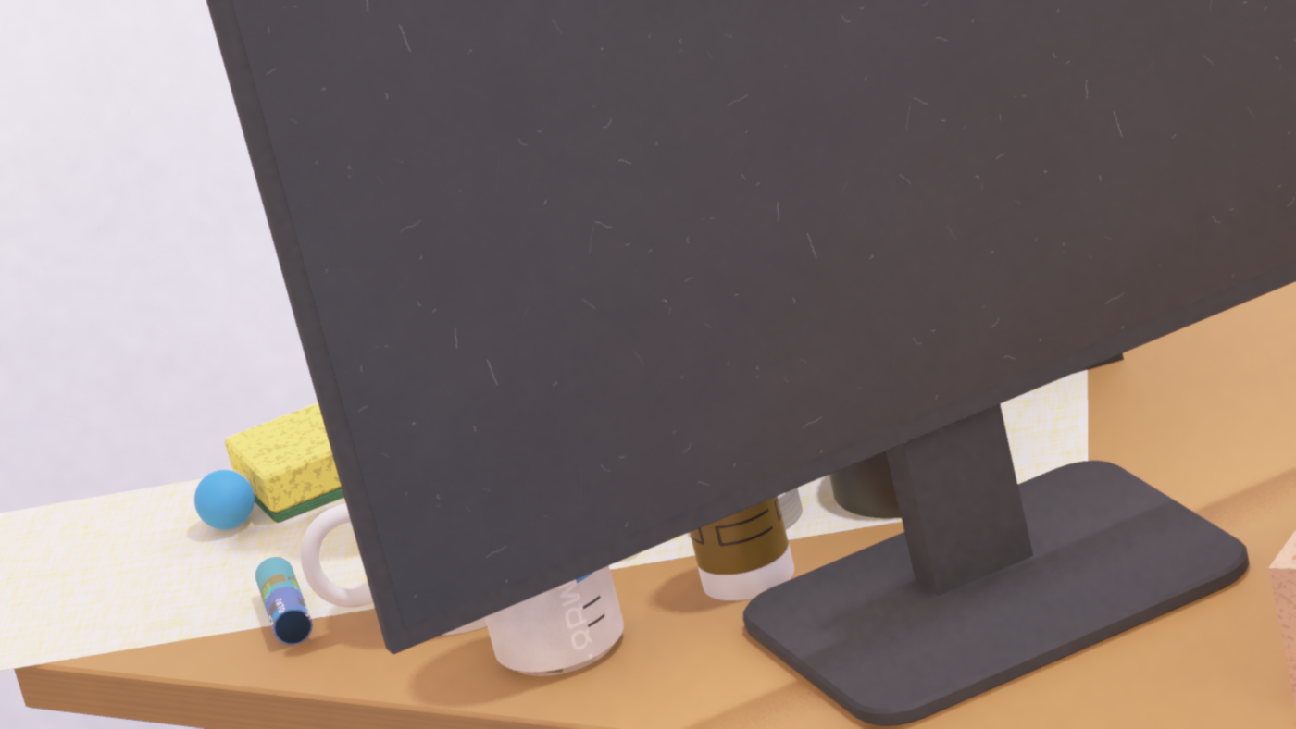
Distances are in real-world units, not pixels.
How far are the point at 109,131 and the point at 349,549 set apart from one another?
0.52 m

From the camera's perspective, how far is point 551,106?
7.572 feet

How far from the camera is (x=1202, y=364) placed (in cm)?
268.6

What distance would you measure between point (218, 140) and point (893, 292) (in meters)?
0.91

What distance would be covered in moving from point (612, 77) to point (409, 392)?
0.17 meters

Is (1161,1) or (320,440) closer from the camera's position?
(1161,1)

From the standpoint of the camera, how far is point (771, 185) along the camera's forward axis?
236.8 centimetres

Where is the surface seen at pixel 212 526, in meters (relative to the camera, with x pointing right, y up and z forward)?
(-0.241, -0.090, 2.765)

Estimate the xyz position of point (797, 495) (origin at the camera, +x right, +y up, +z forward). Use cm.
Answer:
(7.9, -6.9, 262.5)

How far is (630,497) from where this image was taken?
238.6cm

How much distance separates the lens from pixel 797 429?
241.3 centimetres

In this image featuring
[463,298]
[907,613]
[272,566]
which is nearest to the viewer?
[463,298]

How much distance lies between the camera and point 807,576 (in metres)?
2.54

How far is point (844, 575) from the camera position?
2.53 meters

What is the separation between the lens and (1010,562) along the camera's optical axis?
2.50 m

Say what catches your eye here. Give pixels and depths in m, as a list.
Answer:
- ball (224,500): 2.753 m
- monitor (764,292): 2.384 m

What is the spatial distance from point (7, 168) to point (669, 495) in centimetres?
79.6

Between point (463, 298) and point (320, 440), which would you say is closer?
point (463, 298)
